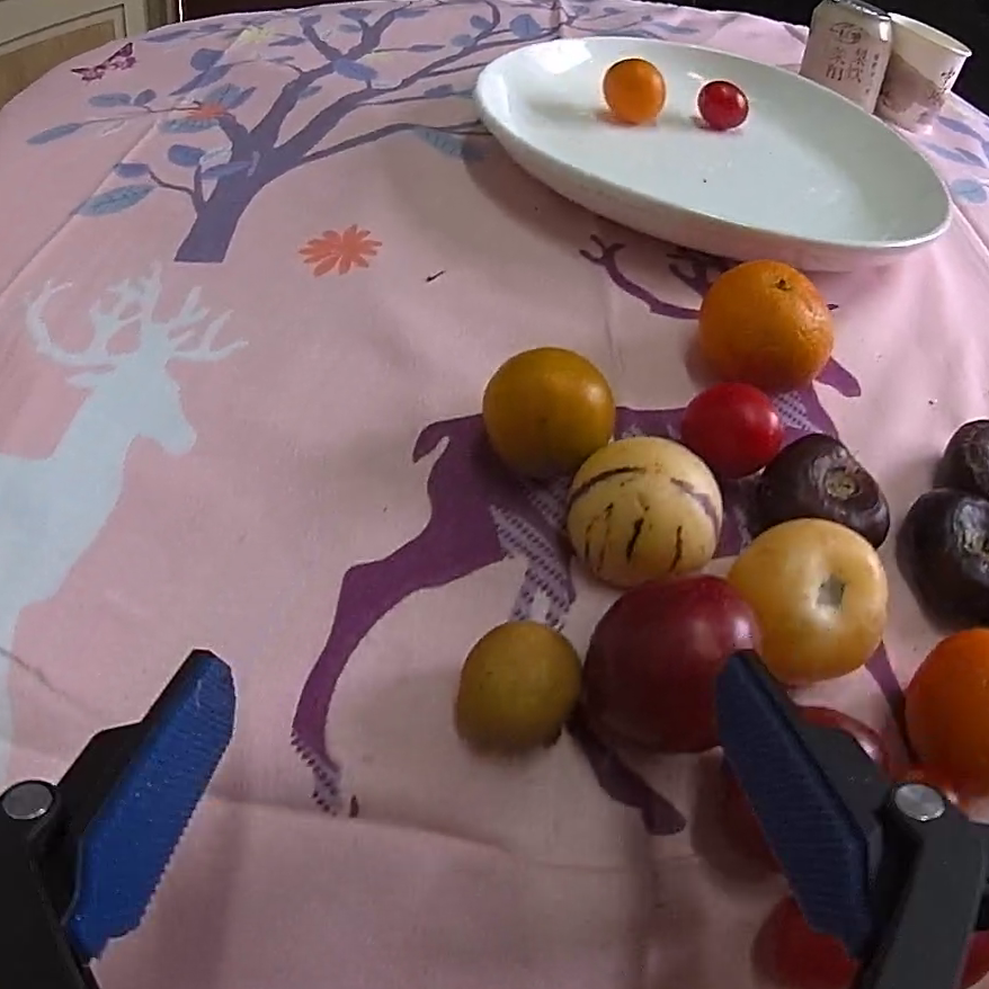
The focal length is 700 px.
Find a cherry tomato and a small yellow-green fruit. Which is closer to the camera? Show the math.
Cherry tomato: pixel (722, 104), depth ~ 34.2 cm
Small yellow-green fruit: pixel (518, 683), depth ~ 14.3 cm
Depths: 14.3 < 34.2
Closer to the camera: small yellow-green fruit
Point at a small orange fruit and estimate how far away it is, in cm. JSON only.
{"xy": [634, 88], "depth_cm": 33.1}
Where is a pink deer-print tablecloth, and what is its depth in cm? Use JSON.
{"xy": [143, 525], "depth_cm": 18.7}
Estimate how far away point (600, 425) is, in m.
0.185
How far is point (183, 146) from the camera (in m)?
0.339
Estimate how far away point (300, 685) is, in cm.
16.2
